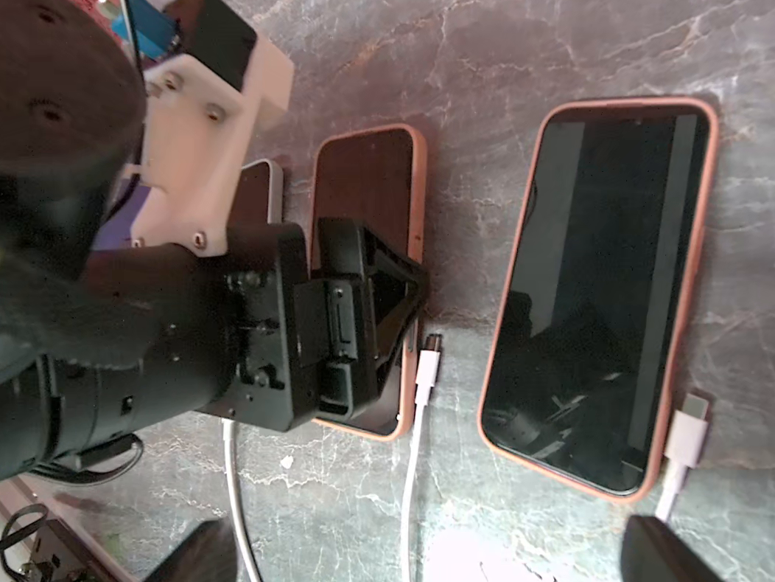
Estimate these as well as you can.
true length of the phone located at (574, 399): 152mm
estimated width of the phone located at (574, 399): 74mm
